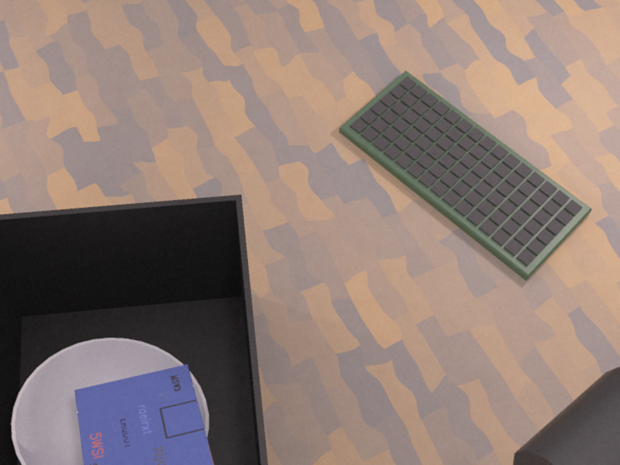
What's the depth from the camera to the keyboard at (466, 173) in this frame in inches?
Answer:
45.3 inches
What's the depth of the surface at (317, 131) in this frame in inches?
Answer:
46.9 inches
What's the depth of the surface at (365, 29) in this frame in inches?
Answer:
50.2 inches
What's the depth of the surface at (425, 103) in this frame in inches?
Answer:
47.2 inches
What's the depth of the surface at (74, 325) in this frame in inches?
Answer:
41.2 inches
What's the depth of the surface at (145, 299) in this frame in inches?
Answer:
41.3 inches
